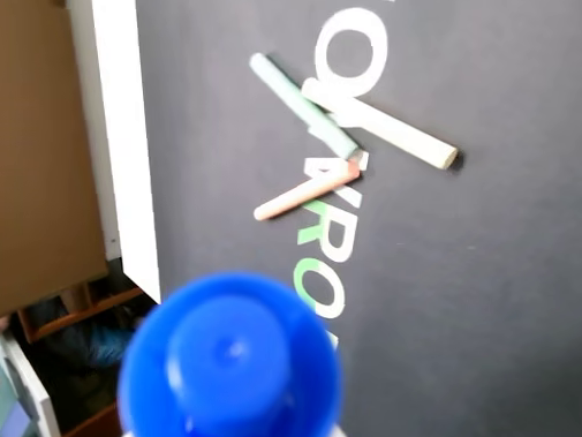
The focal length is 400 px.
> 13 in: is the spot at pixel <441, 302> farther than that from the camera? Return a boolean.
false
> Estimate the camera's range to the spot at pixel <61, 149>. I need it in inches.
17.9
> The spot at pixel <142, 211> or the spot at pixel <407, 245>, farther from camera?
spot at pixel <142, 211>
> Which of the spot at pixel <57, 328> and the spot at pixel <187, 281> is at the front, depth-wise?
spot at pixel <187, 281>
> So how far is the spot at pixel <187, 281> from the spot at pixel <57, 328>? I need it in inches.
57.4
